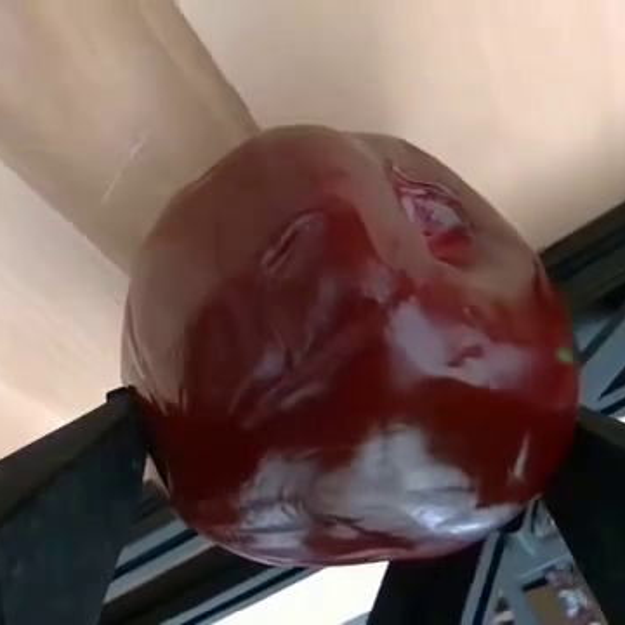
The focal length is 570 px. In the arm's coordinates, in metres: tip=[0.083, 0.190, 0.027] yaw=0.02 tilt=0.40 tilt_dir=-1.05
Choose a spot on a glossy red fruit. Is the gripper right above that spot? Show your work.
Glossy red fruit: at (348, 348)
Going straight down, the gripper lands at: (347, 411)
Error right in the picture ≈ -0.006 m
Error up in the picture ≈ 0.032 m
Picture right, in the arm's axes = (cos(yaw), sin(yaw)) = (cos(0.02), sin(0.02)) = (1.000, 0.020)
Picture up, in the arm's axes = (-sin(yaw), cos(yaw)) = (-0.020, 1.000)
Move = error right * picture right + error up * picture up = -0.006 * (1.000, 0.020) + 0.032 * (-0.020, 1.000) = (-0.007, 0.032) m
New position = tip + move = (0.083, 0.190) + (-0.007, 0.032) = (0.076, 0.222) m
Distance to move = sqrt((-0.007)^2 + 0.032^2) = 0.033 m
Lined up (within 0.02 m)? 0.033 >= 0.02, so no
